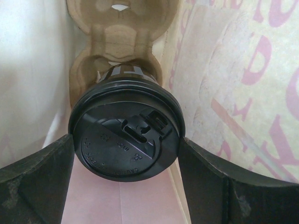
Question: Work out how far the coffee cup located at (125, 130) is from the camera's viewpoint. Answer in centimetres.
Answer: Maybe 13.2 cm.

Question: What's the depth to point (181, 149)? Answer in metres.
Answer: Point (181, 149) sits about 0.134 m away.

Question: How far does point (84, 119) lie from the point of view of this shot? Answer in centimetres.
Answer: 12.7 cm, roughly.

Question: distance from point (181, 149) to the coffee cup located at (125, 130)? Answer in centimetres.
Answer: I'd say 3.9 cm.

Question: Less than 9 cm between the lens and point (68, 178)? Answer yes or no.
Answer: no

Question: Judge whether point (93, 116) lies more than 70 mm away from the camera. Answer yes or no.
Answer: yes

